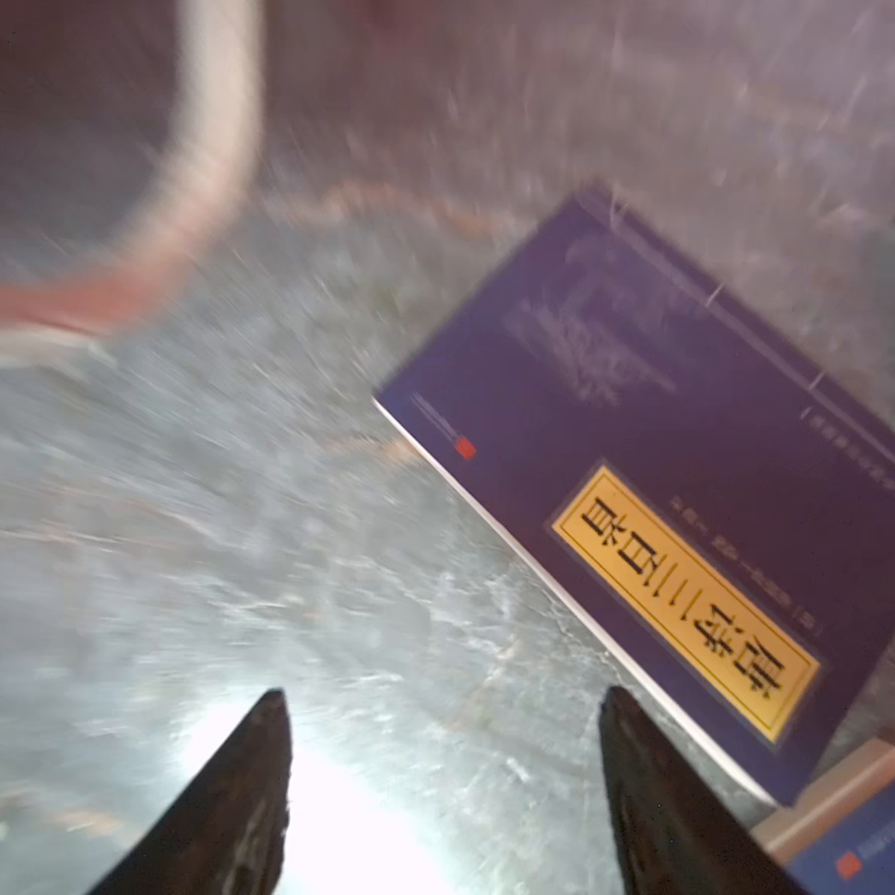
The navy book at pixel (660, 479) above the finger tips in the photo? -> Yep
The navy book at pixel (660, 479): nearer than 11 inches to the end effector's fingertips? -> Yep
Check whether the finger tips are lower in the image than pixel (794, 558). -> Yep
